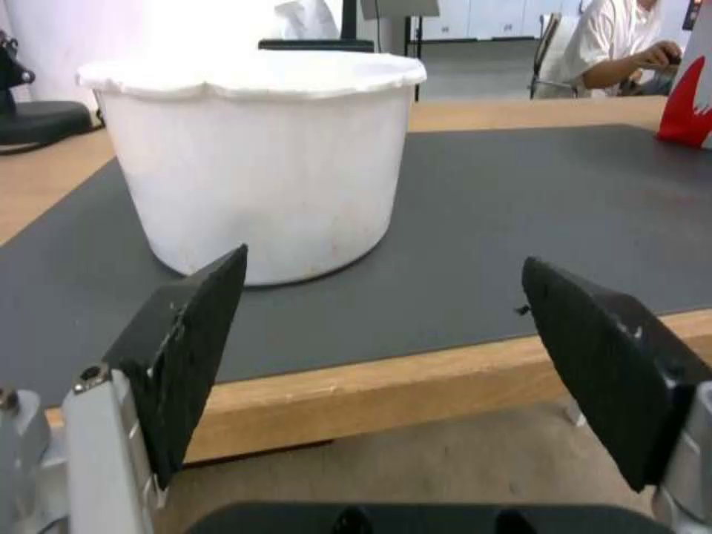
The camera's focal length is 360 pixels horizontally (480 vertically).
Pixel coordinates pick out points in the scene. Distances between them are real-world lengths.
Euclidean point x=589, y=196–point x=558, y=439:
101.5cm
camera range to point x=145, y=162:
20.2cm
point x=468, y=314 range from camera:
21.5cm
point x=558, y=439 distance to camera:
115.5cm
point x=199, y=215 distance from viewpoint:
20.4cm
distance from point x=468, y=314 to point x=198, y=371:
16.2cm
farther from lens, point x=589, y=196 or point x=584, y=23:
point x=584, y=23
